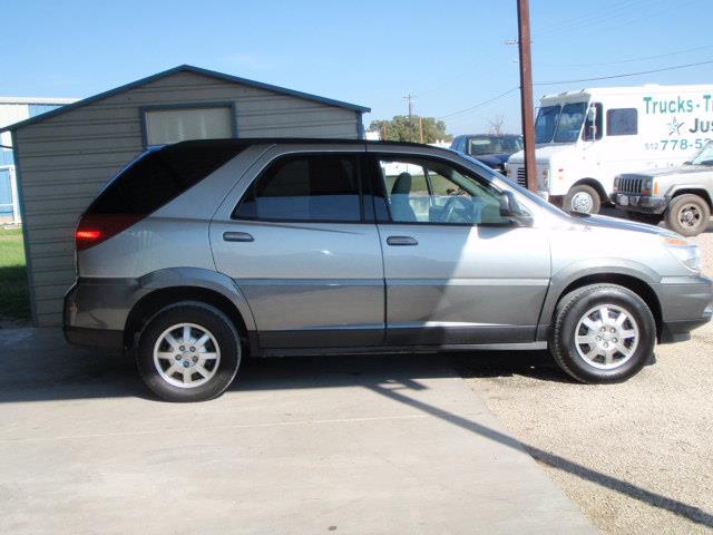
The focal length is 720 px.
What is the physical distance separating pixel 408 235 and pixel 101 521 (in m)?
2.69

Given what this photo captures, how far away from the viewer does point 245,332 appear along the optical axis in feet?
17.1

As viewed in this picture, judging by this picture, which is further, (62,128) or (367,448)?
(62,128)

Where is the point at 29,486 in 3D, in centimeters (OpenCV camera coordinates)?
(-179, 120, 395)

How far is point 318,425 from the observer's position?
473cm

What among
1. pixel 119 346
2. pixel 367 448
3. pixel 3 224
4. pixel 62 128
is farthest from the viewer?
pixel 3 224

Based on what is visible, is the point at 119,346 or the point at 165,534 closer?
the point at 165,534

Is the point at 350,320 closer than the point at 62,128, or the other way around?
the point at 350,320

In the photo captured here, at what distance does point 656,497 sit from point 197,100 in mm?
5773

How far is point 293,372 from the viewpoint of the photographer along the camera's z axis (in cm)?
592

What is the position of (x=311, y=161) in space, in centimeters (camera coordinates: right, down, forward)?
(-33, -78, 524)

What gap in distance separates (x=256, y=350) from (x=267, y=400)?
384mm

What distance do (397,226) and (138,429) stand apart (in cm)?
223

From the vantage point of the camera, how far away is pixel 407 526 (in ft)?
11.2

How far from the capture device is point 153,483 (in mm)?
3939

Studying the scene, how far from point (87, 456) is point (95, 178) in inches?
151

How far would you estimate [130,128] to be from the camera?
7402 millimetres

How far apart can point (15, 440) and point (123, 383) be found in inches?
46.6

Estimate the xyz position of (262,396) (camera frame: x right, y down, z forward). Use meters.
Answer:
(-0.70, 0.95, 5.34)

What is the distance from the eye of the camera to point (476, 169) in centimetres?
529

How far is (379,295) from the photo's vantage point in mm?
5082

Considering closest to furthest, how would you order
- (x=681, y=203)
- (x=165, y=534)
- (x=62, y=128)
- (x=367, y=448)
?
1. (x=165, y=534)
2. (x=367, y=448)
3. (x=62, y=128)
4. (x=681, y=203)

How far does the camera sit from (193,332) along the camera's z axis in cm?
511
